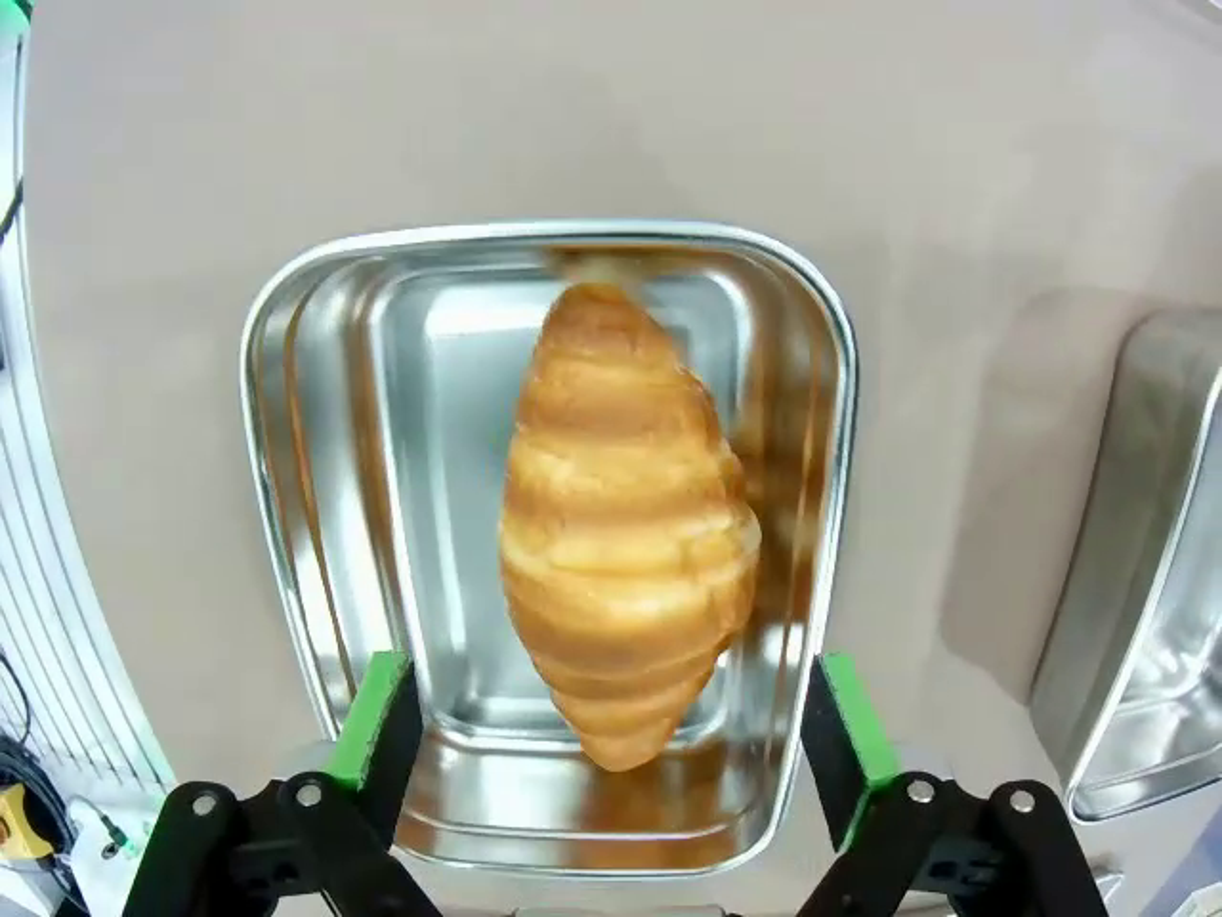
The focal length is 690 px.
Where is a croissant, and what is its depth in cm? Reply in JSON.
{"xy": [623, 526], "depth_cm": 15.5}
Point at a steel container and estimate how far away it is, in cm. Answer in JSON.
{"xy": [314, 499], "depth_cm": 15.9}
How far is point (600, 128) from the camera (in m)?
0.164
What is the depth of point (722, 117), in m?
0.161
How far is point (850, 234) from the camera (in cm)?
17.1
